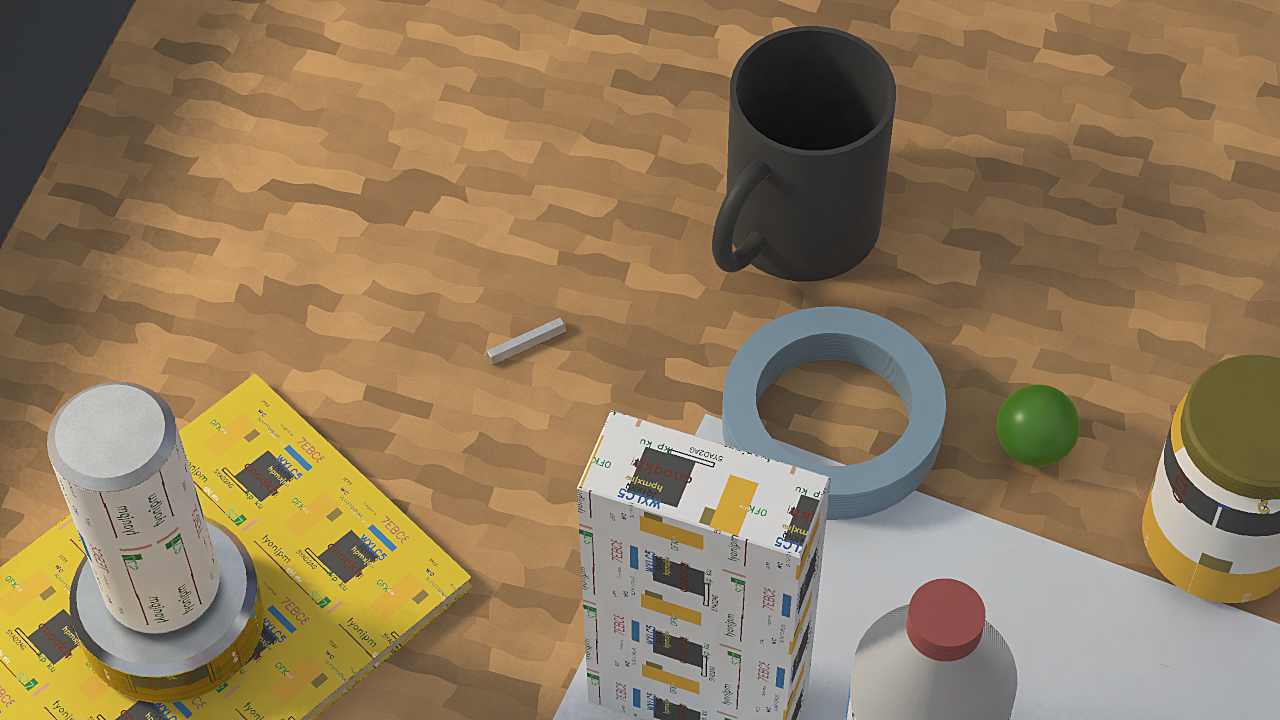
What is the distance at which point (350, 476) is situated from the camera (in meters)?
1.251

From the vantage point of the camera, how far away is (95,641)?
116.5 cm

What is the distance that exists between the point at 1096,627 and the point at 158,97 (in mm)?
569

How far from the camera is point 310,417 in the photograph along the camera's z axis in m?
1.282

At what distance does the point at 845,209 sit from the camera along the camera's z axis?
1.279 meters

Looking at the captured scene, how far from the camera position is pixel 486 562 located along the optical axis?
1.237 metres

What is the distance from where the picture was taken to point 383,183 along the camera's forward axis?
1.360 m

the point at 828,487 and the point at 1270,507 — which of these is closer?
the point at 828,487

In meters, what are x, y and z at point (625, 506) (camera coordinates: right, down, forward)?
(-0.006, 0.058, 1.030)

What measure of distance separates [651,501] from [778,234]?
30.0 centimetres

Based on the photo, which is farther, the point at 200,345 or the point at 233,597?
the point at 200,345

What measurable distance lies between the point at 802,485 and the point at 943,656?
0.285ft

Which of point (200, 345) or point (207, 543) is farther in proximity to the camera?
point (200, 345)

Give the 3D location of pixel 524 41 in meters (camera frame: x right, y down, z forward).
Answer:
(-0.063, -0.173, 1.413)

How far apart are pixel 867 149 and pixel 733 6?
20.9 cm

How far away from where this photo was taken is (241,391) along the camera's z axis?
1.278 meters

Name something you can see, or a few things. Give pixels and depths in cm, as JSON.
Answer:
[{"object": "can", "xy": [135, 505], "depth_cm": 107.0}, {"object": "mug", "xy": [798, 189], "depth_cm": 126.0}]

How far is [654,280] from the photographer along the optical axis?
1.325m
